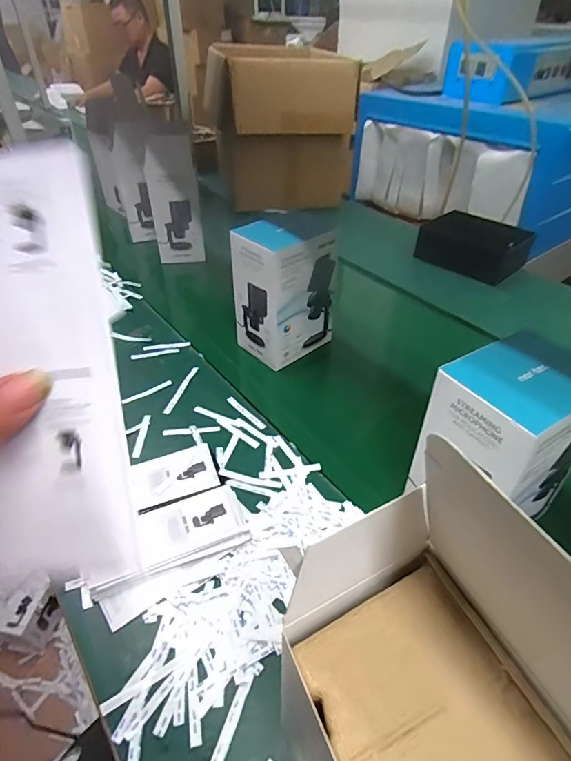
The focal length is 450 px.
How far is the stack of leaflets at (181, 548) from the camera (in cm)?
54.1
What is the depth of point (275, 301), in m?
0.76
